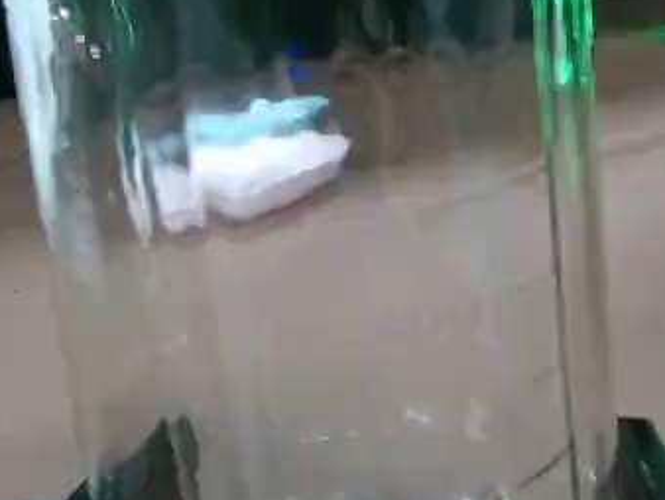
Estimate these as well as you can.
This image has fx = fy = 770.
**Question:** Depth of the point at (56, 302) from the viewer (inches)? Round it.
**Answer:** 14

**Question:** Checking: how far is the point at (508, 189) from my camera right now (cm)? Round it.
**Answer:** 12

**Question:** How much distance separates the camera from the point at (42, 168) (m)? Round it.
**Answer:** 0.12

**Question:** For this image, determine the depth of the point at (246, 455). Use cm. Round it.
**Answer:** 12

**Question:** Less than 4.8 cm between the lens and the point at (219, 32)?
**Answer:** No.

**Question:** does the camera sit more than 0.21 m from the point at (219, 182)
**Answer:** No.

